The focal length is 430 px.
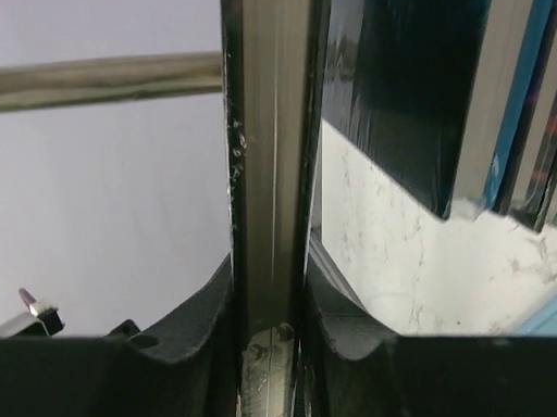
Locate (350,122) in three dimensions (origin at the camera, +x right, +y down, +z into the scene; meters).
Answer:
(0.036, -0.043, 0.210)

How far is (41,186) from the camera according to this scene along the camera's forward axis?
24.58 inches

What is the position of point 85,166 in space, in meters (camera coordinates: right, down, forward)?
(-0.288, -0.063, 0.629)

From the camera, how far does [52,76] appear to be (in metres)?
0.24

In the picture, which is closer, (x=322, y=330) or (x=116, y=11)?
(x=322, y=330)

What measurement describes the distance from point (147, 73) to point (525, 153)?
20.5cm

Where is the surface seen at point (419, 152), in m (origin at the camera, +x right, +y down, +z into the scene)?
(0.051, -0.021, 0.155)

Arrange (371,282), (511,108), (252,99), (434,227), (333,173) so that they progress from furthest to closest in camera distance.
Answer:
1. (333,173)
2. (371,282)
3. (434,227)
4. (511,108)
5. (252,99)

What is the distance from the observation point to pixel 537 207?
0.530ft

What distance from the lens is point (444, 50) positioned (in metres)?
0.13

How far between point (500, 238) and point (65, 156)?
0.57 metres

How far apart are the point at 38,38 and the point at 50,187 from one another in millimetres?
211

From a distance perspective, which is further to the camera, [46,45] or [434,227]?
[46,45]

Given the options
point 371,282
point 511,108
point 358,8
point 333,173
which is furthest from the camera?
point 333,173

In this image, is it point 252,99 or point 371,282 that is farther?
point 371,282

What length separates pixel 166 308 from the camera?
0.78m

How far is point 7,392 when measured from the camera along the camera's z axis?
0.105ft

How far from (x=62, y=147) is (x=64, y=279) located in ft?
0.76

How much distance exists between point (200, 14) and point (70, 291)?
49.5 cm

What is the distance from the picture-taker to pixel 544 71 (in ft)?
0.43

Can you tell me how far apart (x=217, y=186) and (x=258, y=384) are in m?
0.60

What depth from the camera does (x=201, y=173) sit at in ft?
2.23

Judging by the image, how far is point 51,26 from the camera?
0.54 metres
